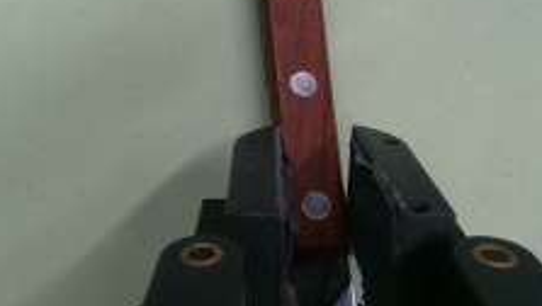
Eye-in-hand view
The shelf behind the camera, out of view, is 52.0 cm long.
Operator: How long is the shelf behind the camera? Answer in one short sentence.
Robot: The shelf is 52.0 cm long.
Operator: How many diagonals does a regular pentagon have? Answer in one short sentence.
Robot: A regular pentagon has five diagonals.
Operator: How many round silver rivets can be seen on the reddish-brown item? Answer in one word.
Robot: Two
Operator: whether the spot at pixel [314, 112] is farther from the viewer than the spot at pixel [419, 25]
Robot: no
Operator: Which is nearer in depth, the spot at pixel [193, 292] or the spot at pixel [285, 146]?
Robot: The spot at pixel [193, 292] is closer.
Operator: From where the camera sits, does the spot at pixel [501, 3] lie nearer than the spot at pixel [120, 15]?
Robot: no
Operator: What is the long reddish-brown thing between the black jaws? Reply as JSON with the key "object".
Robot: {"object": "wooden handle"}
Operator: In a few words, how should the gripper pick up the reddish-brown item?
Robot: Close firmly on both sides.
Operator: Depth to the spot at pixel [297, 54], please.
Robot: Looks like 0.105 metres.
